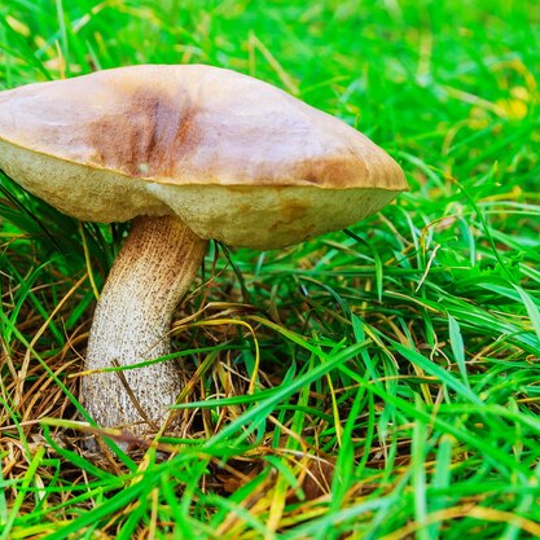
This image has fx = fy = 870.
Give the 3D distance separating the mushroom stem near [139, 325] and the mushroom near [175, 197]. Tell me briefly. They're about 4.7 centimeters apart.
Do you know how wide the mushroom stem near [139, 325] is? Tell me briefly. It's about 2.1 centimeters across.
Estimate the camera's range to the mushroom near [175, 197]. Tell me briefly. The depth is 21.6 centimeters.
